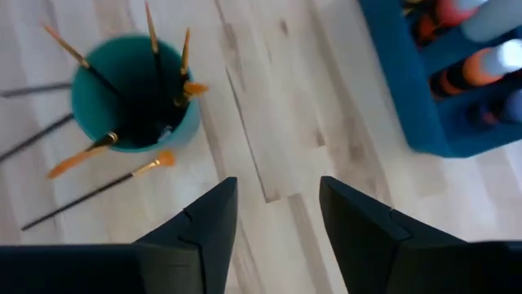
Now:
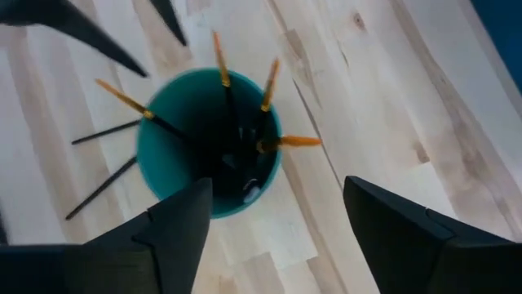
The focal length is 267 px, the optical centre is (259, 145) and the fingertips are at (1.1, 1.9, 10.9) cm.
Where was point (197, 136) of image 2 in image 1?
[130, 98]
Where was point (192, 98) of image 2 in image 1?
[127, 61]
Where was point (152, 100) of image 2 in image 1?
[91, 55]
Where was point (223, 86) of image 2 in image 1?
[153, 54]
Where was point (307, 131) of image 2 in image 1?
[233, 112]
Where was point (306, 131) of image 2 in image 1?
[231, 112]
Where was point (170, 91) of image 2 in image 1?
[107, 50]
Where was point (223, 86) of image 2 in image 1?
[153, 53]
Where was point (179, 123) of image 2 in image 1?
[113, 81]
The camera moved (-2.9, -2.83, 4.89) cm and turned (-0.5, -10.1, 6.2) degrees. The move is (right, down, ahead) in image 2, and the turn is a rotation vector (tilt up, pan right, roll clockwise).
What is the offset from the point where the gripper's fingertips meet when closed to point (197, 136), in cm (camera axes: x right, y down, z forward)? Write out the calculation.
Match in image 1: (130, 98)
Lens distortion: small
Without the rotation = (130, 98) rotated by (0.5, 10.1, -6.2) degrees = (180, 110)
Shift in y = 110 − 136 = -26 px
Pixels from centre = 110 − 145 = -35 px
Depth = (focal length × move down − pixels from centre × move ahead) ÷ shift = (267 × (-2.83) − (-35) × 4.89) ÷ (-26) = (-755.61 − (-171.15)) ÷ (-26) = -584.46 ÷ (-26) = 22.5 cm
Right of the camera = (x − centre x) × depth ÷ focal length = (197 − 259) × 22.5 ÷ 267 = -5.2 cm
Down from the camera = (y − centre y) × depth ÷ focal length = (136 − 145) × 22.5 ÷ 267 = -0.8 cm
Offset = (right, down, depth) − fingertips = (-5.2, -0.8, 22.5) − (1.1, 1.9, 10.9) = (-6.3, -2.7, 11.6) cm
Between the fingers? no
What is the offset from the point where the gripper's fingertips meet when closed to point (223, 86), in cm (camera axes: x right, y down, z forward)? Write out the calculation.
Match in image 1: (153, 54)
Lens distortion: small
Without the rotation = (153, 54) rotated by (0.5, 10.1, -6.2) degrees = (195, 65)
Shift in x = 195 − 223 = -28 px
Pixels from centre = 195 − 259 = -64 px
Depth = (focal length × move right − pixels from centre × move ahead) ÷ shift = (267 × (-2.9) − (-64) × 4.89) ÷ (-28) = (-774.3 − (-312.96)) ÷ (-28) = -461.34 ÷ (-28) = 16.5 cm
Right of the camera = (x − centre x) × depth ÷ focal length = (223 − 259) × 16.5 ÷ 267 = -2.2 cm
Down from the camera = (y − centre y) × depth ÷ focal length = (86 − 145) × 16.5 ÷ 267 = -3.6 cm
Offset = (right, down, depth) − fingertips = (-2.2, -3.6, 16.5) − (1.1, 1.9, 10.9) = (-3.3, -5.5, 5.6) cm
Between the fingers? no
